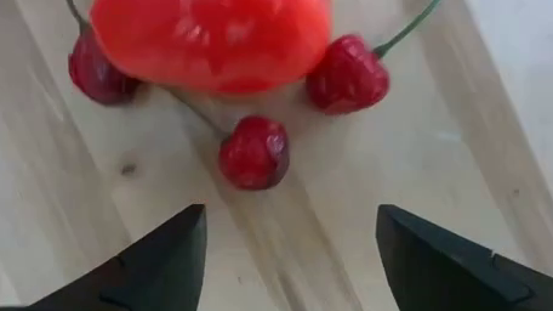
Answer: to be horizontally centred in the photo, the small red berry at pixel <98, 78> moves right.
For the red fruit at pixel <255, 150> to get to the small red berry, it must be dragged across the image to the left.
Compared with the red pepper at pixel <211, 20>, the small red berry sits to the left in the photo.
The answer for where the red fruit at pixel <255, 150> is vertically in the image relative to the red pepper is down.
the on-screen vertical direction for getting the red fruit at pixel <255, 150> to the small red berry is up
